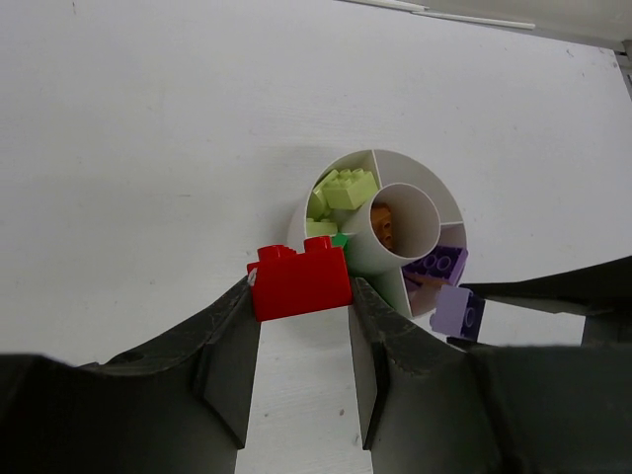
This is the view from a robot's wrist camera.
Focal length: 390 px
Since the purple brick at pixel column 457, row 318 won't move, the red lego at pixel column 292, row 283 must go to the right in the image to meet it.
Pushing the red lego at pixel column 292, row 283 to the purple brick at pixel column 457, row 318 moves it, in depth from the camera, farther
